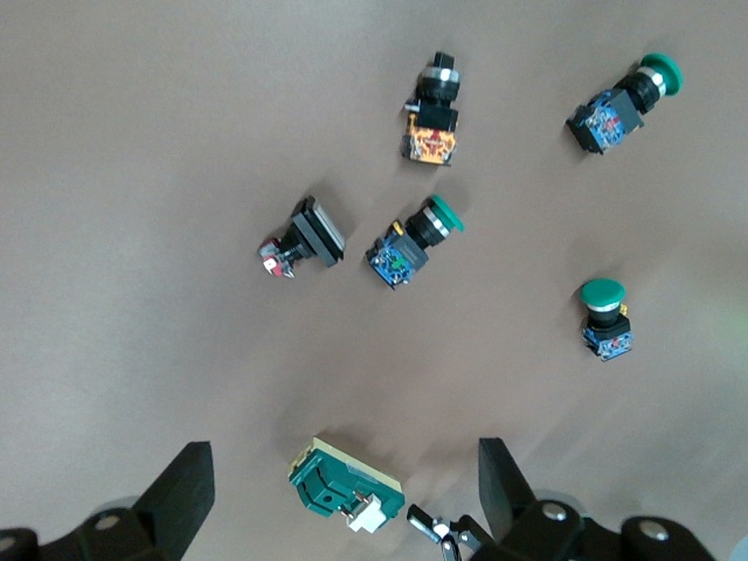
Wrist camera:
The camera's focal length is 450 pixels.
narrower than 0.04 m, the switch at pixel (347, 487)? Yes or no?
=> no
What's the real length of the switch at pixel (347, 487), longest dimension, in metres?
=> 0.123 m
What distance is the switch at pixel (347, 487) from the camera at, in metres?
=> 0.425 m
